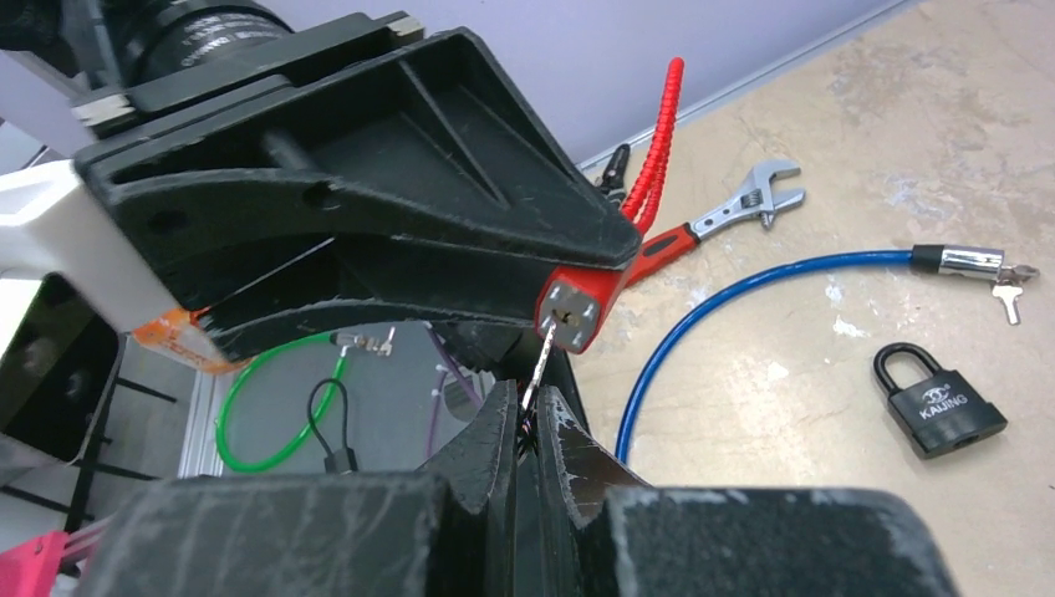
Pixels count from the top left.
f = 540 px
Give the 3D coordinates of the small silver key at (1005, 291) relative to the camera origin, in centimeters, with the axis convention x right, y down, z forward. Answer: (37.6, -1.1, 42.8)
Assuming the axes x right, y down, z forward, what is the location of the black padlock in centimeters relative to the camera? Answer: (29.3, 7.6, 38.8)
